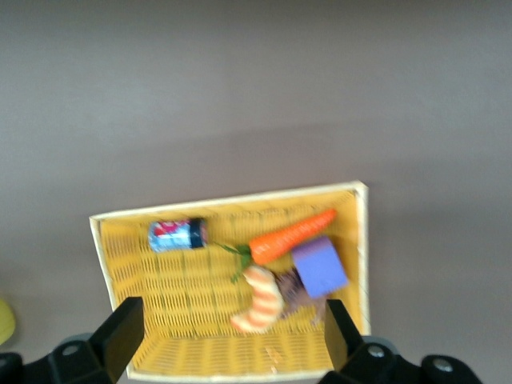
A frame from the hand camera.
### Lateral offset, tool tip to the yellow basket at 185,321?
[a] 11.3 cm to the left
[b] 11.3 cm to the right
[a] 11.3 cm to the left

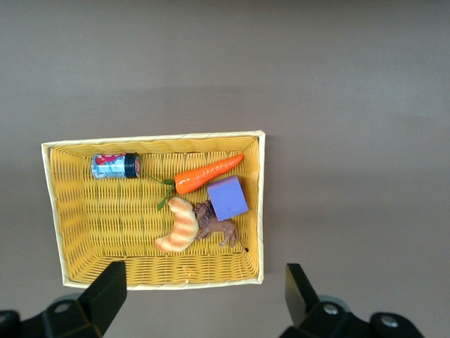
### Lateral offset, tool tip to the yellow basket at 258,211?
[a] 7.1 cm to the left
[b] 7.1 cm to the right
[b] 7.1 cm to the right

